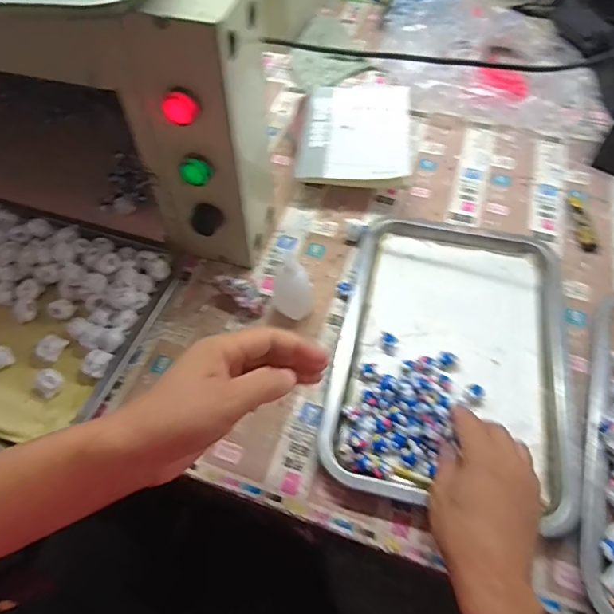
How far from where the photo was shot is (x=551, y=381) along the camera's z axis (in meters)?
0.481

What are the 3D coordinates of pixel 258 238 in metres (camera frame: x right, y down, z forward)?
(-0.054, -0.078, 0.554)

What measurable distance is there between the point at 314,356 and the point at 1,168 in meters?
0.614

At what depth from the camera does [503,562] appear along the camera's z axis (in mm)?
337

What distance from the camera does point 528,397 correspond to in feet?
1.572

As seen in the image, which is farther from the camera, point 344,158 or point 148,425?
point 344,158

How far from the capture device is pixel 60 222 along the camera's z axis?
559 mm

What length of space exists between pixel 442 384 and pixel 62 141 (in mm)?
633

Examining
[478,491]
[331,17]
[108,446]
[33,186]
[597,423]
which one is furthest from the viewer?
[331,17]

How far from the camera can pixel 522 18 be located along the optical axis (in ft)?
2.383

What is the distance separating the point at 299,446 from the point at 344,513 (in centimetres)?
6.6

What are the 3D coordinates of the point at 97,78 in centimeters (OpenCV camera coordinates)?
(-17.8, -19.5, 40.9)

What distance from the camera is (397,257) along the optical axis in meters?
0.566

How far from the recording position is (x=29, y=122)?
68.8 cm

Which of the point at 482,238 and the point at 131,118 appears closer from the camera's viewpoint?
the point at 131,118

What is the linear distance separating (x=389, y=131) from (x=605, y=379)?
37.8 cm

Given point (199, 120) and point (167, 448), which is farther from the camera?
point (199, 120)

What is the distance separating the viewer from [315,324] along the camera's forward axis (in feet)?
1.732

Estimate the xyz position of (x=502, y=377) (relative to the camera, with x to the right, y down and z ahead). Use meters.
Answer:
(0.189, 0.067, 0.494)

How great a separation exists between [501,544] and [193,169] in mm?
377

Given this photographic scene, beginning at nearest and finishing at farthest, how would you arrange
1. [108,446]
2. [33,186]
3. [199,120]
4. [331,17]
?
[108,446] < [199,120] < [33,186] < [331,17]

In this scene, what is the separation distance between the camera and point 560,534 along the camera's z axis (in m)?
0.410

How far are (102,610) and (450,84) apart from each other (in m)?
0.739
